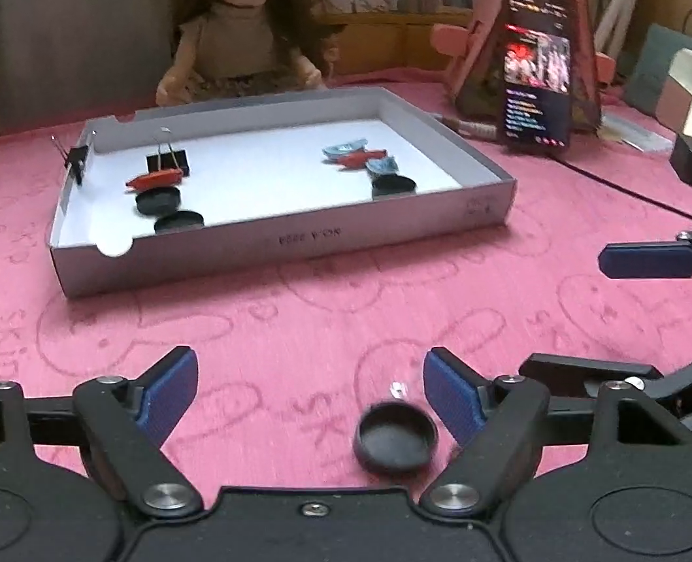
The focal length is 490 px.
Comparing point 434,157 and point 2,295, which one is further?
point 434,157

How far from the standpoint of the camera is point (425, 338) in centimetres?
25.0

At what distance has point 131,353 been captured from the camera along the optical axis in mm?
225

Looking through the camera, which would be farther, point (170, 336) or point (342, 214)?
point (342, 214)

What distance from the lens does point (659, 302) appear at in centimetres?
27.8

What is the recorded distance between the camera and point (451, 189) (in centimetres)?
30.4

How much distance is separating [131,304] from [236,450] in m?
0.111

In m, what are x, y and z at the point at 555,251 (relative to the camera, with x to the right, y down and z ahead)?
(0.146, -0.018, 0.320)

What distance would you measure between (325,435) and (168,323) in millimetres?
104

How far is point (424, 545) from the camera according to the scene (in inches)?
2.09

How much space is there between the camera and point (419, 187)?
0.378 m

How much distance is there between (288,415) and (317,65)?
1.461 feet

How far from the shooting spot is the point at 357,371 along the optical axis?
0.753ft

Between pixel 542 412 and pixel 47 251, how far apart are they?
1.026 feet

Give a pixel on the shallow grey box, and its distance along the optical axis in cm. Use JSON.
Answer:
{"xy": [291, 244], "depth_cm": 28.2}

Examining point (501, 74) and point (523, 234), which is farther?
point (501, 74)

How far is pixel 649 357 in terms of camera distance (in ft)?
0.788

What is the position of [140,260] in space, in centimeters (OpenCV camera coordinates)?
(-11.2, -1.0, 25.1)
